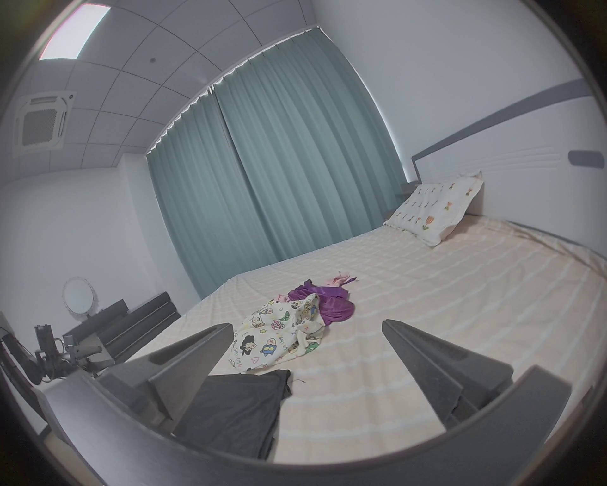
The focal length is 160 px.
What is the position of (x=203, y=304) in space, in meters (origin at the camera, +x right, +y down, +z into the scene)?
(-0.792, 0.481, 1.131)

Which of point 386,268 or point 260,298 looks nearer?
point 386,268

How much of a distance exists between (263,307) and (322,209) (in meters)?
1.272

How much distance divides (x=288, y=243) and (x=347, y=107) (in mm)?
1582

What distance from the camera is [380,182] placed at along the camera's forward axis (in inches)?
59.35

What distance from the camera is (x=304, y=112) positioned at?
4.690 feet

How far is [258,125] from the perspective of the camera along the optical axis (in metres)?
1.556

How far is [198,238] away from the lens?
6.867 feet

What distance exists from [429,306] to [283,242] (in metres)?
1.606

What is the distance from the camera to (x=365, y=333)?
382 mm

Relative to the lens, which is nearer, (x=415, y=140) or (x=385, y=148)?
(x=415, y=140)

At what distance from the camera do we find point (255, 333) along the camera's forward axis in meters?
0.465

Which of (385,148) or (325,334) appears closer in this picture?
(325,334)

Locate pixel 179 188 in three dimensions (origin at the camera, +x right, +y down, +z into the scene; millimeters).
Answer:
(-1804, -795, 1972)

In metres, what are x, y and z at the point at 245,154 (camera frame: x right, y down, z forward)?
(-0.654, -1.010, 1.673)

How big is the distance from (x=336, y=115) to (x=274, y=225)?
1336 millimetres

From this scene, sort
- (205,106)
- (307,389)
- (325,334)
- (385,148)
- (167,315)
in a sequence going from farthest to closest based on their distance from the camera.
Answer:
(167,315)
(205,106)
(385,148)
(325,334)
(307,389)

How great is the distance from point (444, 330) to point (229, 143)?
2292 mm

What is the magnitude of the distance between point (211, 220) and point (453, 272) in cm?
233.0

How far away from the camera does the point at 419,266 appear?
53.7cm

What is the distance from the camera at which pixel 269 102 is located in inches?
57.53

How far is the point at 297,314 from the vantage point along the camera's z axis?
0.443 m

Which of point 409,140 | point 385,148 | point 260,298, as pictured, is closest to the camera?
point 260,298
